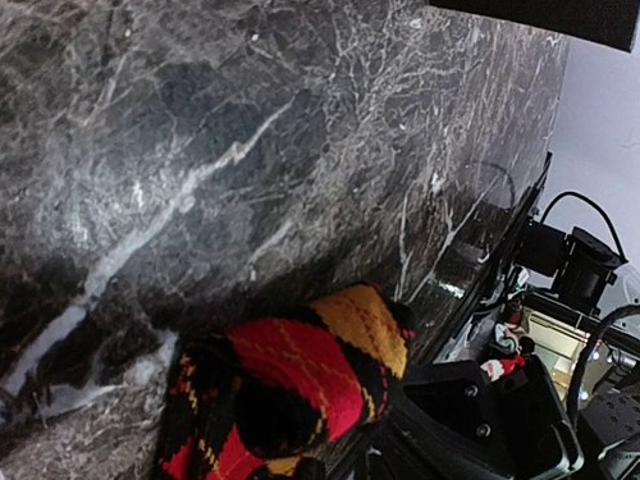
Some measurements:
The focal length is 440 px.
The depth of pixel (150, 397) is 104 millimeters.
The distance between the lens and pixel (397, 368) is 136 millimeters.
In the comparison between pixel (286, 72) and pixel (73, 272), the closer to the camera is pixel (73, 272).
